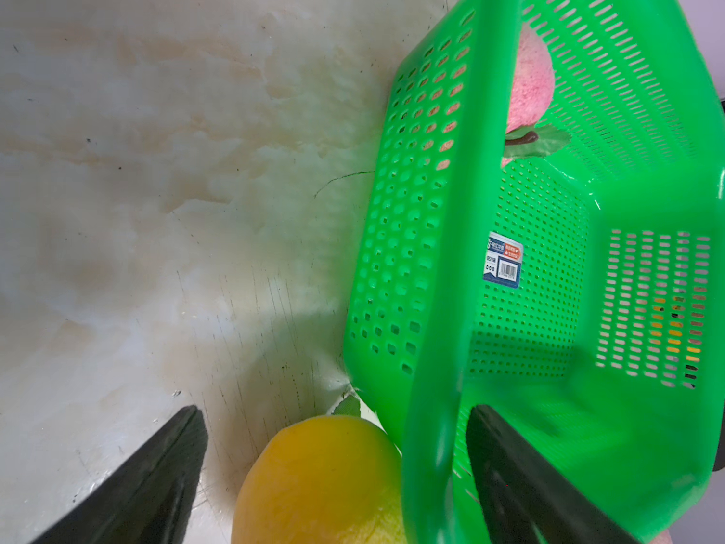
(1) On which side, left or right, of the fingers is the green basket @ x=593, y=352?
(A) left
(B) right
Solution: (B)
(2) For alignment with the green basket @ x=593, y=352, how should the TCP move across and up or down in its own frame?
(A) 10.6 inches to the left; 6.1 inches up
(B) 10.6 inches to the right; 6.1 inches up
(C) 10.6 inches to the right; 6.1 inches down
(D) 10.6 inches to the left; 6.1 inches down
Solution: (C)
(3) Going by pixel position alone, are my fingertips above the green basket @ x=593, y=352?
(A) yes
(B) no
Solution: (B)
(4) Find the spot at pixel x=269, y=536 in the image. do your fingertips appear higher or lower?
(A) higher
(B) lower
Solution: (A)
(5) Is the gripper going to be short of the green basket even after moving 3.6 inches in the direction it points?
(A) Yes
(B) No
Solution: (A)
